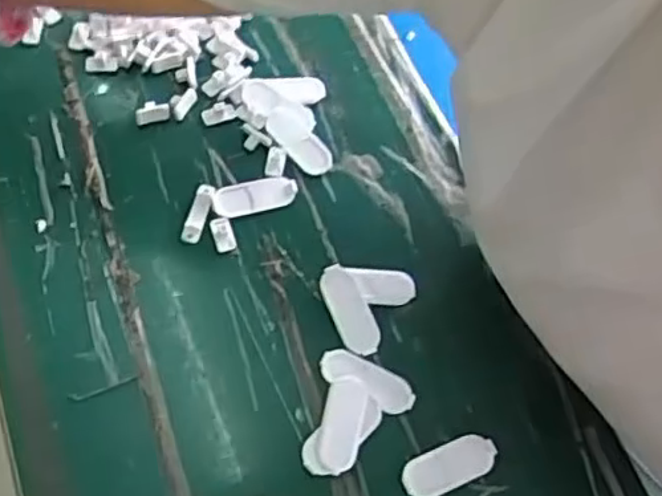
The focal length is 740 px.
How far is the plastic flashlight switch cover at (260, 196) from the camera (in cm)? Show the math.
Endpoints: (212, 205), (297, 188)
Actual size ≈ 5.1 cm
Apparent size = √((297 − 212)² + (205 − 188)²) = 87 px
Distance from the camera = focal length × actual size / apparent size = 740 × 5.1 / 87 = 43.4 cm
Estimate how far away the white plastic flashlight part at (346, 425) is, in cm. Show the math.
Endpoints: (349, 376), (336, 475)
Actual size ≈ 5.1 cm
Apparent size = √((349 − 336)² + (475 − 376)²) = 100 px
Distance from the camera = focal length × actual size / apparent size = 740 × 5.1 / 100 = 37.7 cm
